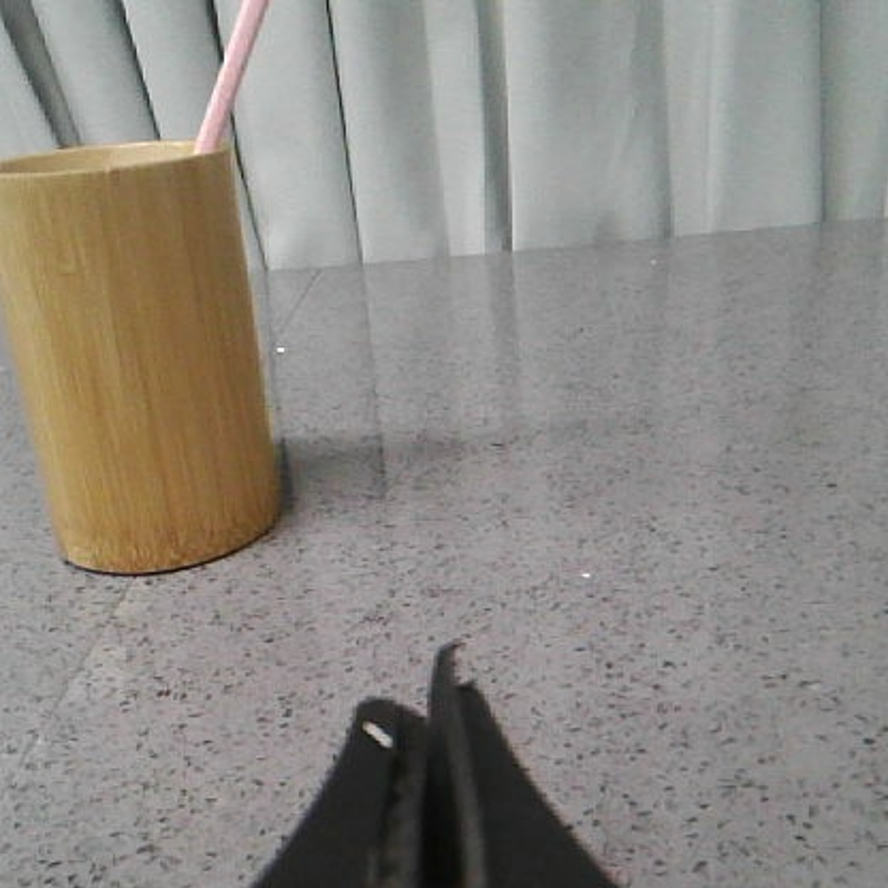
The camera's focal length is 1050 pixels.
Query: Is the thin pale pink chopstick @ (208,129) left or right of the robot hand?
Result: left
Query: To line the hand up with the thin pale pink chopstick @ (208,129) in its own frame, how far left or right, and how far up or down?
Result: 2.6in to the left, 2.4in up
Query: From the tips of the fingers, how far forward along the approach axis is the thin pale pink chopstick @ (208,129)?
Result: 9.9in
